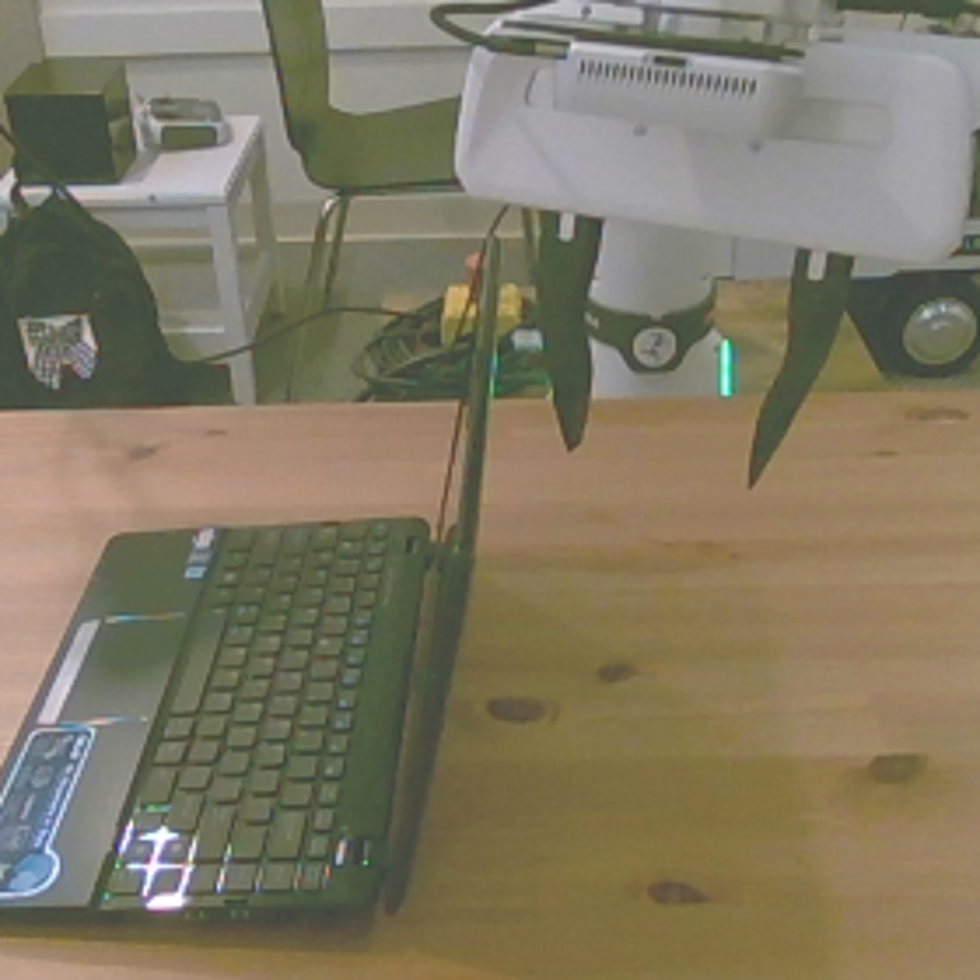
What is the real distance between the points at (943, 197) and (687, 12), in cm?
11.1
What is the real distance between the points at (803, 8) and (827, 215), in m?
0.073
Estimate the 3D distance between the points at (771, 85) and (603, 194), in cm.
7.4
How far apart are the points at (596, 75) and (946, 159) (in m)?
0.134
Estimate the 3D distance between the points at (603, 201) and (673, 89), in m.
0.049
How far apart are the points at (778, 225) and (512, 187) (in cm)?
10.7
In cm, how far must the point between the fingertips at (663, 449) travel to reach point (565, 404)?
4.5
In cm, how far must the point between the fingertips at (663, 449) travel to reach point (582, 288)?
7.5
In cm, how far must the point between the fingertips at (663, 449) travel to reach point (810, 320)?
8.4
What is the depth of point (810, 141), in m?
0.498
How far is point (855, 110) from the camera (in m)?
0.491
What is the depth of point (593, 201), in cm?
53.8
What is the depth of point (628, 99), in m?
0.524
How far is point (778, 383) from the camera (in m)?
0.534
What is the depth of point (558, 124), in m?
0.535
